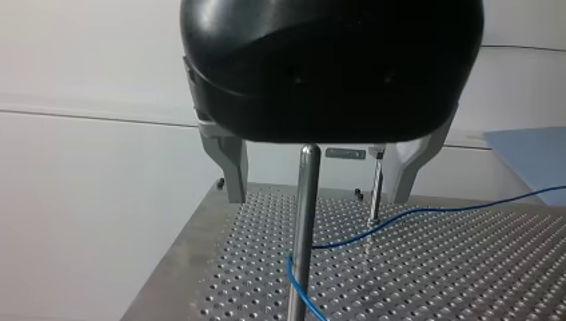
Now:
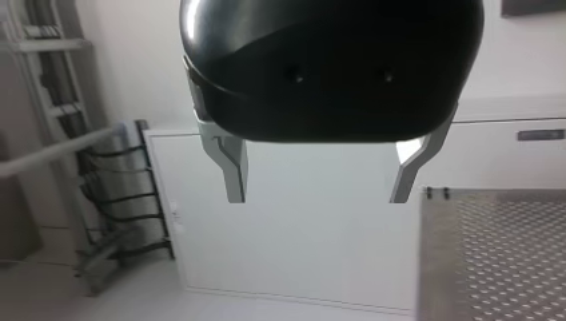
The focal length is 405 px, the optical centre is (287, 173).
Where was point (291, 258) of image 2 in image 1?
[84, 273]
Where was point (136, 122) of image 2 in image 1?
out of view
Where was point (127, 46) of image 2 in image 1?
out of view
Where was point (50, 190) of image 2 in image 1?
out of view
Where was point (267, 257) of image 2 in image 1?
[53, 271]
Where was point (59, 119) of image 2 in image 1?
out of view
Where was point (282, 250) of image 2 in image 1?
[73, 263]
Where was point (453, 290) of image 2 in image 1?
[197, 270]
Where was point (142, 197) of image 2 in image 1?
out of view
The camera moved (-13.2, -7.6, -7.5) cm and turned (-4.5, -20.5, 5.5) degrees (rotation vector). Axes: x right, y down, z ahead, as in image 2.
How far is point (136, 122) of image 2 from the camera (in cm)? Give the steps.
Match in image 1: out of view, so can't triangulate
Depth ≈ 179.2 cm
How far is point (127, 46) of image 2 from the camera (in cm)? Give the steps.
Match in image 1: out of view, so can't triangulate
Depth ≈ 168.7 cm
